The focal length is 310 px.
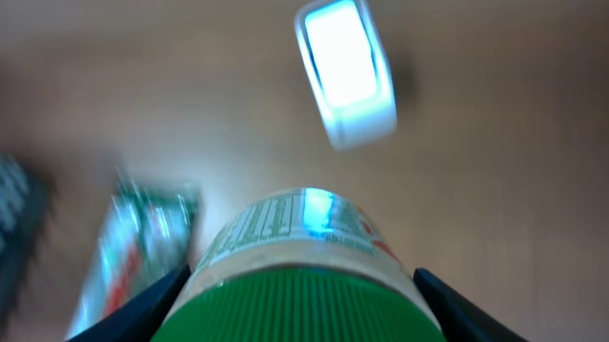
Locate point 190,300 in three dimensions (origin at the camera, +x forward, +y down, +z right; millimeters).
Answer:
(65, 27, -24)

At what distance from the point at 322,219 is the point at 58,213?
1.986ft

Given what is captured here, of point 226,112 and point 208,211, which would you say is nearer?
point 208,211

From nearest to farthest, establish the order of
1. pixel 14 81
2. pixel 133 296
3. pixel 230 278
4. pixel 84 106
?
1. pixel 230 278
2. pixel 133 296
3. pixel 84 106
4. pixel 14 81

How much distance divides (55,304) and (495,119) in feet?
2.19

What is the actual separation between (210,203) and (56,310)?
280 millimetres

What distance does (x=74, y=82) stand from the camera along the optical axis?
638 mm

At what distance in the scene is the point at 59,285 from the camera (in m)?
0.47

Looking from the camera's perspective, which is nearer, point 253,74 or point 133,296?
point 133,296

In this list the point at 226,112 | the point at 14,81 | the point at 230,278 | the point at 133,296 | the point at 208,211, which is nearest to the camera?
the point at 230,278

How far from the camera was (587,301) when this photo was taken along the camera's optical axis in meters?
0.30

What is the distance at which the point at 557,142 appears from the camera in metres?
0.36

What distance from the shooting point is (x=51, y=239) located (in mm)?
501

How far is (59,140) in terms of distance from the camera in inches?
22.98

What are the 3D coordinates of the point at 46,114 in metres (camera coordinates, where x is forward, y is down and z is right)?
(0.624, -0.116, -0.528)

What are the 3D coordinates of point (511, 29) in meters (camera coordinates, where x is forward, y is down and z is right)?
(0.422, -0.194, 0.283)

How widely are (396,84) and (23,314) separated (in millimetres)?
650

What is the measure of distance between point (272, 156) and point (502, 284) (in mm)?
313

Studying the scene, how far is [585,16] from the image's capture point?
40.1 cm

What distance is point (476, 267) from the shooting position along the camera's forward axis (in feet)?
1.10

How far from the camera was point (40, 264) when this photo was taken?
0.49 metres

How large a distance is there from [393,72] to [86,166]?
21.20 inches

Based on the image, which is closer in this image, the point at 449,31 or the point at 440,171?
the point at 440,171
